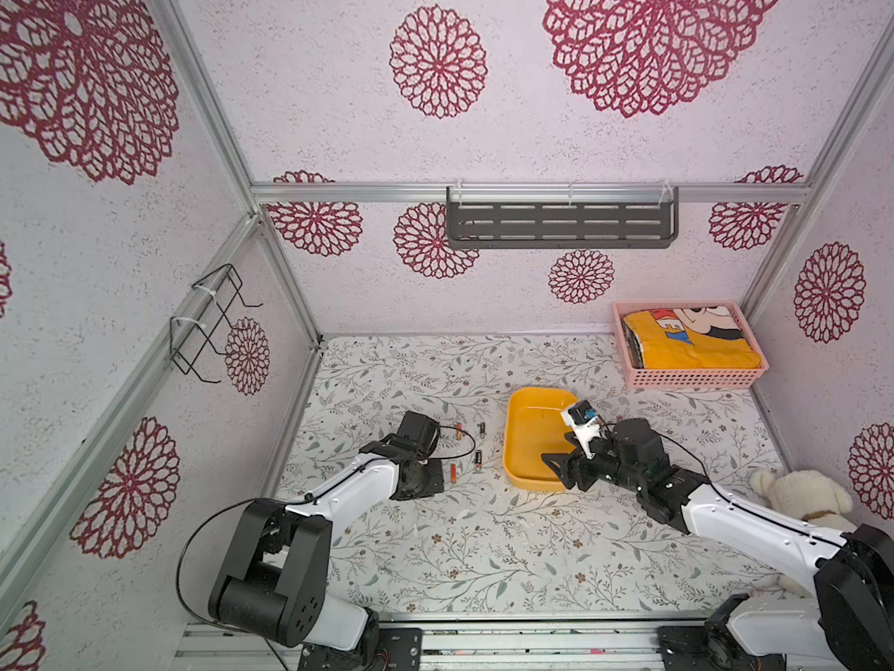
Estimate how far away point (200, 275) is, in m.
0.820
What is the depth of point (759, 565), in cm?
85.0
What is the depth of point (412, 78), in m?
0.803
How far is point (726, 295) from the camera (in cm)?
119.9
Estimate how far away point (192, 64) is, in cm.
75.9
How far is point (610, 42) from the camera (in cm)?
76.5
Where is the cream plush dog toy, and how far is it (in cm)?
(815, 497), 85.1 cm
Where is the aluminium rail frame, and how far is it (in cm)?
(388, 656), 74.8 cm
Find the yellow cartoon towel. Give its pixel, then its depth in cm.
(692, 337), 113.5 cm
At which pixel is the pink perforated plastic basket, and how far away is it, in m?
(665, 345), 1.087 m
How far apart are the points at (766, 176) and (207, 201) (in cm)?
113.1
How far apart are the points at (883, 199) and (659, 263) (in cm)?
43.9
